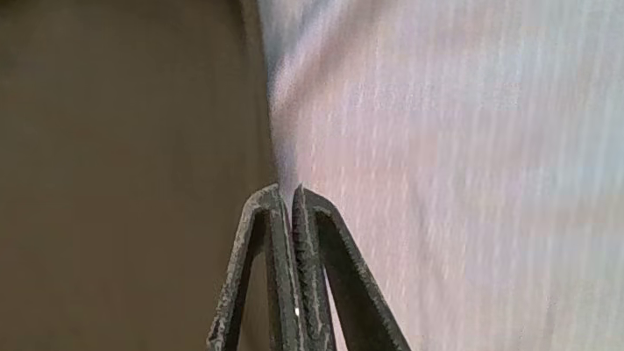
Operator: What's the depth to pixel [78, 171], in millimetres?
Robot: 278 mm.
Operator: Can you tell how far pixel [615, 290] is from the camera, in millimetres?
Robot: 250 mm.
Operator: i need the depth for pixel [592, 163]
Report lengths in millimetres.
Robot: 237 mm.
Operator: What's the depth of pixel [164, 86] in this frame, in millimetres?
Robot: 255 mm.
